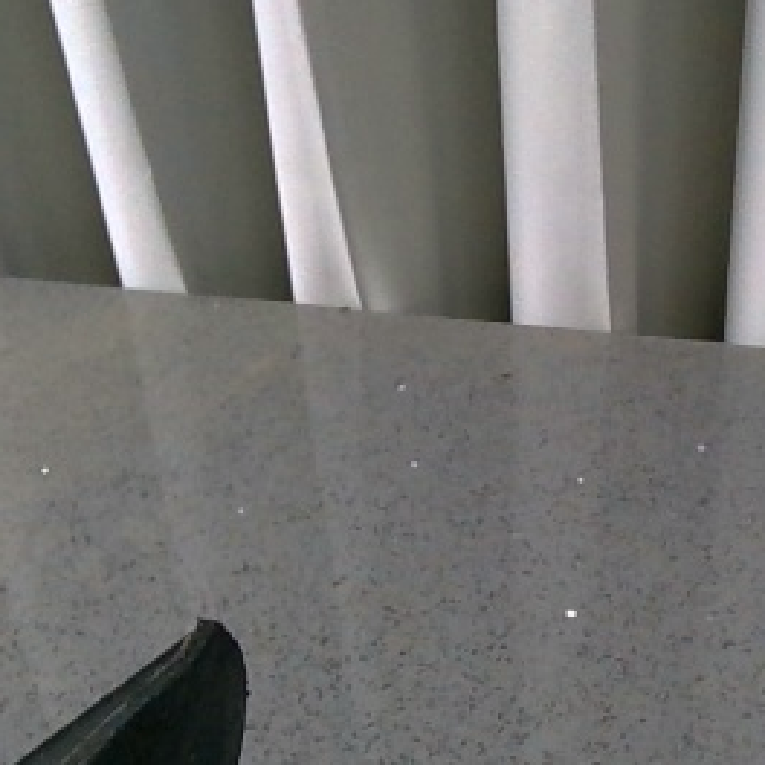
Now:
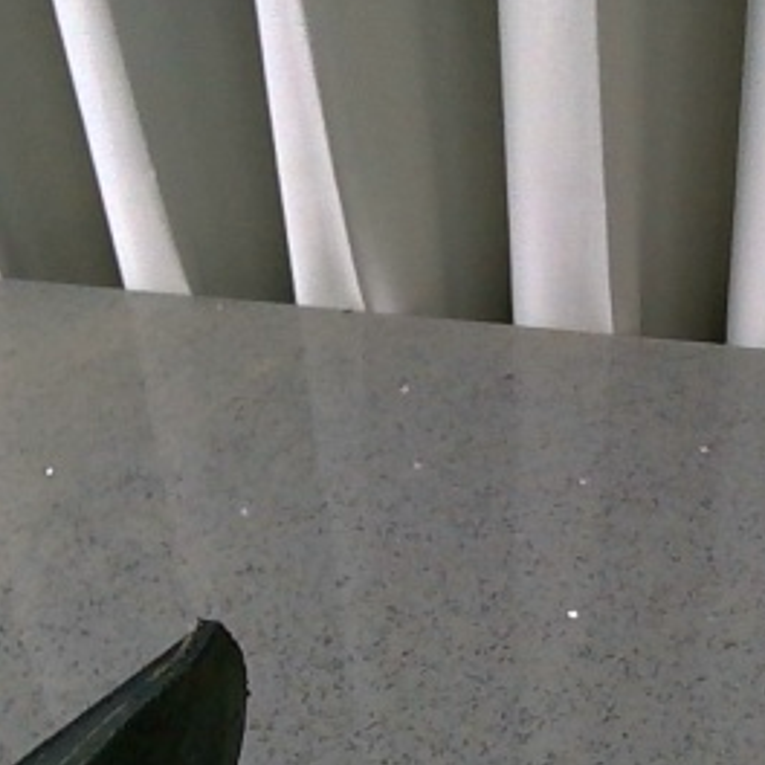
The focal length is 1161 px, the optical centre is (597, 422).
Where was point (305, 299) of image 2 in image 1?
[302, 298]
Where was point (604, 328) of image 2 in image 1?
[602, 327]
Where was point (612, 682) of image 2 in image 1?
[610, 682]
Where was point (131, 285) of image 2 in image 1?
[128, 283]
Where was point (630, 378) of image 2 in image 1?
[628, 376]
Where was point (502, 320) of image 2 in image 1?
[500, 318]
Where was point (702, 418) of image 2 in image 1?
[700, 417]
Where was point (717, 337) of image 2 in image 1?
[715, 335]
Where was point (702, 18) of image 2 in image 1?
[700, 16]
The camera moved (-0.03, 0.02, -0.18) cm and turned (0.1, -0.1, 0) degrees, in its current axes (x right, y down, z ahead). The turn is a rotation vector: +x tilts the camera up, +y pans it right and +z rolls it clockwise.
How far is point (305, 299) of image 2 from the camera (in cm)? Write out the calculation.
Same point in image 1: (302, 298)
Lens distortion: small
Corrected for the turn = (302, 298) rotated by (-0.1, 0.1, 0) degrees = (304, 300)
Parallax in x = 304 - 305 = -1 px, too small to triangulate
Depth by eye ~ 72.9 cm
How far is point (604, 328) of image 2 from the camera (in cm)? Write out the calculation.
Same point in image 1: (602, 327)
Lens distortion: small
Corrected for the turn = (602, 327) rotated by (-0.1, 0.1, 0) degrees = (604, 329)
Parallax in y = 329 - 328 = 1 px, too small to triangulate
Depth by eye ~ 69.8 cm
